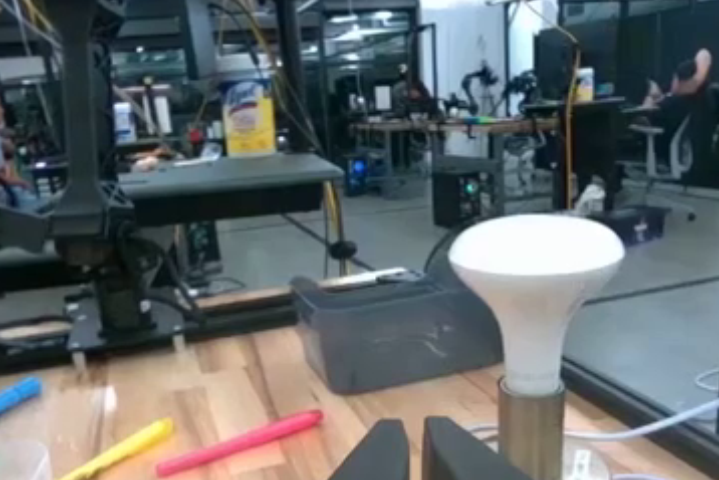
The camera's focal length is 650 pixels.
sideways move to the lamp ... Right 8 centimeters
gripper tip distance to the slim pink plastic marker ... 42 centimeters
remaining gripper advance to the lamp ... 23 centimeters
